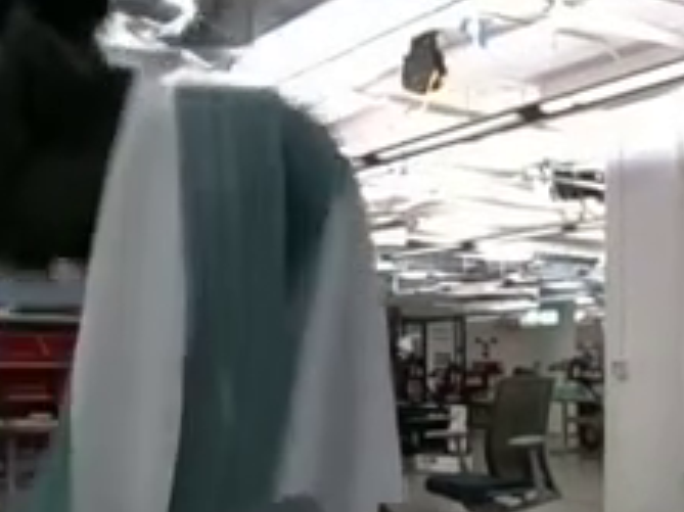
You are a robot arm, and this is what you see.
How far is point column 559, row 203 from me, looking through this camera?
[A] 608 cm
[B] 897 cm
A
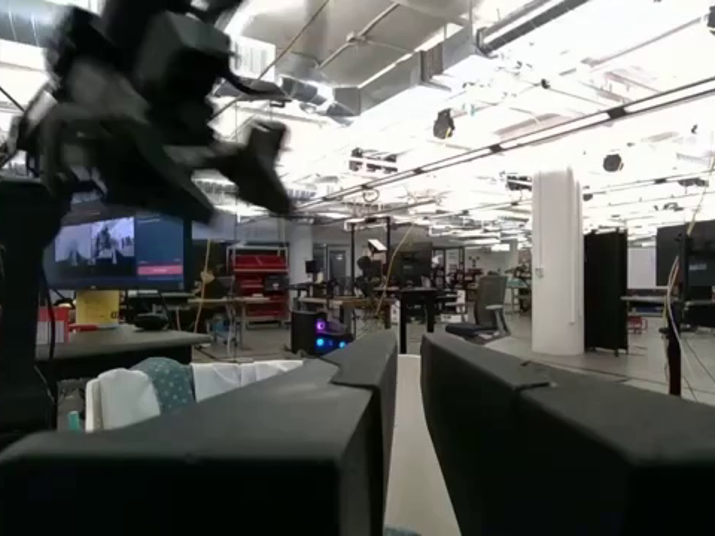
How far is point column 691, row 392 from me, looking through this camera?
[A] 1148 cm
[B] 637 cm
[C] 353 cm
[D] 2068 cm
C
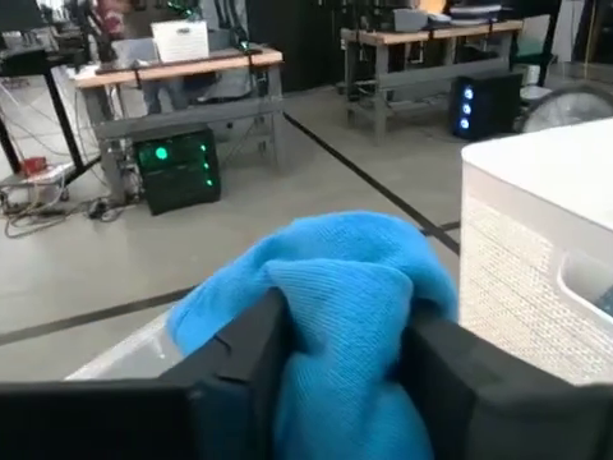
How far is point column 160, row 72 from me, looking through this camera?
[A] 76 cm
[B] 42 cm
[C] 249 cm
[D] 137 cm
C
